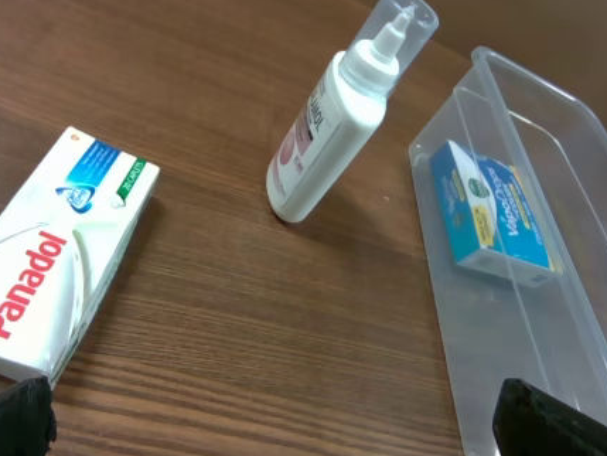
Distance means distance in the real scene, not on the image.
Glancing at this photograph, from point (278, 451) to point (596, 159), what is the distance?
0.335 meters

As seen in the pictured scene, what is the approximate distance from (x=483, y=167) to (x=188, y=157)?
0.637 feet

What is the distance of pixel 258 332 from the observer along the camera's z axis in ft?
0.803

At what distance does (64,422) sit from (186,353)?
2.36 inches

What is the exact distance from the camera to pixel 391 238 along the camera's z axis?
0.343 meters

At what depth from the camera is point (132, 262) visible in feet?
0.763

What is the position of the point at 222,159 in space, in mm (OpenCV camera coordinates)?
(-54, -46, 307)

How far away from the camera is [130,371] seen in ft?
0.661

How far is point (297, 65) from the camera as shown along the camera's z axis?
0.422m

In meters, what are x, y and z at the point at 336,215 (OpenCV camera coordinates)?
(0.022, -0.008, 0.327)

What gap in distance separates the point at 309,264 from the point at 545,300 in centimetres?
13.1

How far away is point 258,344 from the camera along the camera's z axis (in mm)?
240

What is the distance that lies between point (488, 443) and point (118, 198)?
0.235 meters

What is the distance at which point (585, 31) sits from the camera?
61.3cm

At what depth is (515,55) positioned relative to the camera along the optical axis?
2.096 feet

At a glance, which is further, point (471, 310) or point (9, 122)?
point (471, 310)

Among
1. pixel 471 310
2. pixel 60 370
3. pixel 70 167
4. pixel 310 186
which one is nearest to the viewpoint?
pixel 60 370

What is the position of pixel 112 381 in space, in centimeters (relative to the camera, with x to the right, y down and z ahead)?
(-8.4, 6.7, 19.5)

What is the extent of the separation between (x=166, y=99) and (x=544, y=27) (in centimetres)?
52.5

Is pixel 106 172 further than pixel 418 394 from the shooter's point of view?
No

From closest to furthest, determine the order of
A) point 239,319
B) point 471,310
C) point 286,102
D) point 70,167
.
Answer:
1. point 70,167
2. point 239,319
3. point 471,310
4. point 286,102

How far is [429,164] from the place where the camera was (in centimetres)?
38.0

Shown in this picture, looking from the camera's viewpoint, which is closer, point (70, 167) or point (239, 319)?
point (70, 167)
